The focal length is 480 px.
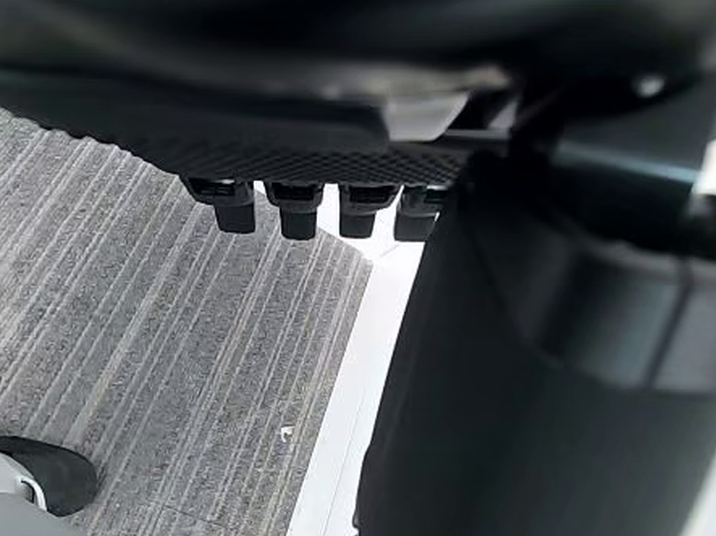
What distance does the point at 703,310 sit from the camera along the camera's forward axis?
0.140 feet

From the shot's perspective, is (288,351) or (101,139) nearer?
(101,139)

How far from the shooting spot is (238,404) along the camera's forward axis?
23.81 inches

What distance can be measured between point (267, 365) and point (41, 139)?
39.8 cm

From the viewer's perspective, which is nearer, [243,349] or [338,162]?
[338,162]

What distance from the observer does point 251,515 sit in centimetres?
57.6

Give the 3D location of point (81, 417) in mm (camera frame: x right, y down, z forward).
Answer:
(-309, 167, 516)

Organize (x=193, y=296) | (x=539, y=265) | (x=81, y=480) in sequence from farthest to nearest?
(x=193, y=296) > (x=81, y=480) > (x=539, y=265)

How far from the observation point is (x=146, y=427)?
0.545 metres

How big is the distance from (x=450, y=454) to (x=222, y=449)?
59.5 centimetres

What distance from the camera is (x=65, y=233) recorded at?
559mm

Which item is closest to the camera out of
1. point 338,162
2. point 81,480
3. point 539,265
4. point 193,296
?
point 539,265

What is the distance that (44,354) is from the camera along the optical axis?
20.26 inches

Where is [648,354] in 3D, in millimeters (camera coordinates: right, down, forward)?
(25, 7, 43)

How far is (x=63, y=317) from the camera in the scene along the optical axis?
534 millimetres

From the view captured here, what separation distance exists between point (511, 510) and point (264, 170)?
67 mm

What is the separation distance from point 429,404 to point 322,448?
60.5cm

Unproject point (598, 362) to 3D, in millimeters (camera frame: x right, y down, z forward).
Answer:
(21, 8, 43)

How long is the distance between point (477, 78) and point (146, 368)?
0.594 m

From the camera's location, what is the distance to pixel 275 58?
1.91 inches

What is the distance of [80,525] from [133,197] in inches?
15.20

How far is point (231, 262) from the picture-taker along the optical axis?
65.4 cm

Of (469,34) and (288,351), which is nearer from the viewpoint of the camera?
(469,34)
